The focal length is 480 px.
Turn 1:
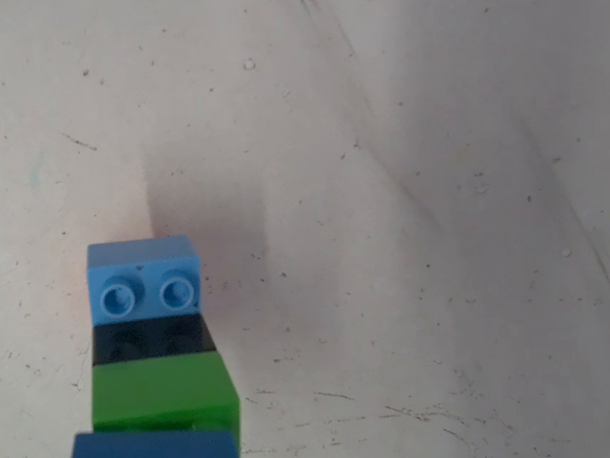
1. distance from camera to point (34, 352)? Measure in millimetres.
172 mm.
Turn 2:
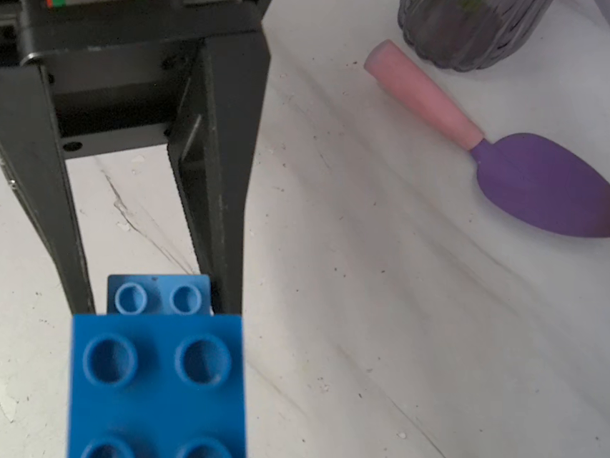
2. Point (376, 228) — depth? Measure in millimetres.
398 mm.
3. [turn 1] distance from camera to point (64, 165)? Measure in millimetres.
159 mm.
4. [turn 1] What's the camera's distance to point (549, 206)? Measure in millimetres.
248 mm.
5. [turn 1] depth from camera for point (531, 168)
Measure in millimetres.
239 mm.
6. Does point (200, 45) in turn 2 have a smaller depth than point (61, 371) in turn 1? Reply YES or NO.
YES.
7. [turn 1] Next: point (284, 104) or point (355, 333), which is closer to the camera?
Point (284, 104).
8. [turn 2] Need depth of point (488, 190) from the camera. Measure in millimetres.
428 mm.
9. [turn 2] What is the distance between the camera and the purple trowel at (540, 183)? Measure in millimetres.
431 mm.
